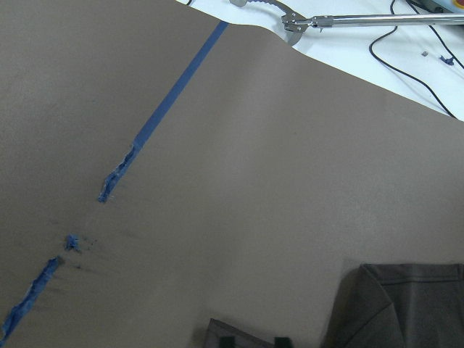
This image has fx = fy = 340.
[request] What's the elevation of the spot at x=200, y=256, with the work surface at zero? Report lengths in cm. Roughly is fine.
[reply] 0 cm.
